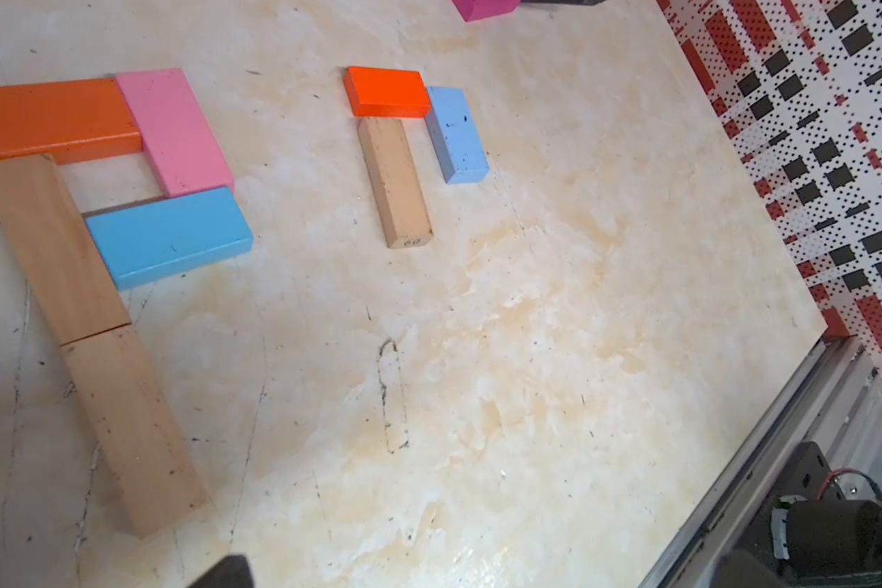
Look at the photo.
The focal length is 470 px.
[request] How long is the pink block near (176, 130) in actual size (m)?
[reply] 0.061 m
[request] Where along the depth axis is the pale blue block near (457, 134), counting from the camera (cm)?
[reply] 31.4 cm
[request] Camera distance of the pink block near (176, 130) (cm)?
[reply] 22.3 cm
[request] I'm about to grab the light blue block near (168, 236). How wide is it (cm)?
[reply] 3.2 cm
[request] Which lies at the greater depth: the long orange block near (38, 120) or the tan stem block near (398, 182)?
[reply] The tan stem block
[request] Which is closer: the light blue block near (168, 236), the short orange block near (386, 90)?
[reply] The light blue block
